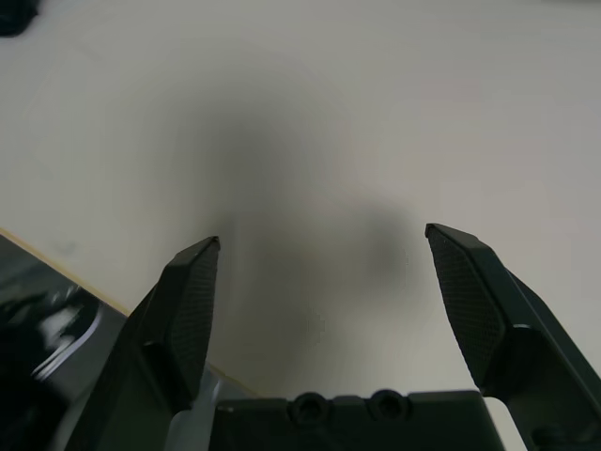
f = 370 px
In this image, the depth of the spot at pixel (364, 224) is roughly 19.0 cm.
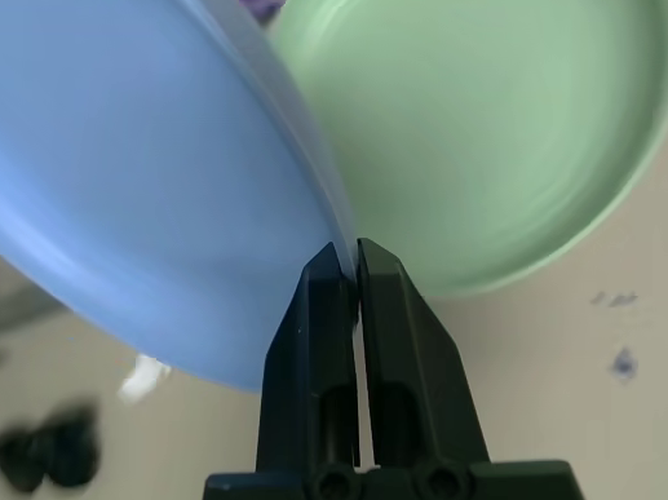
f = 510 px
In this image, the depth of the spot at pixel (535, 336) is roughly 23.8 cm.
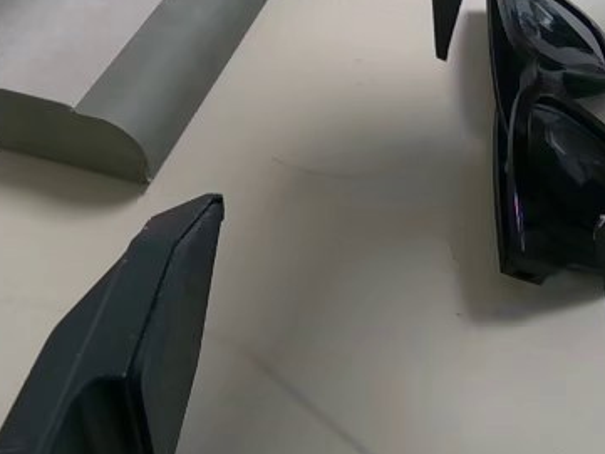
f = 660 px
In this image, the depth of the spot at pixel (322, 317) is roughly 19.0 cm.
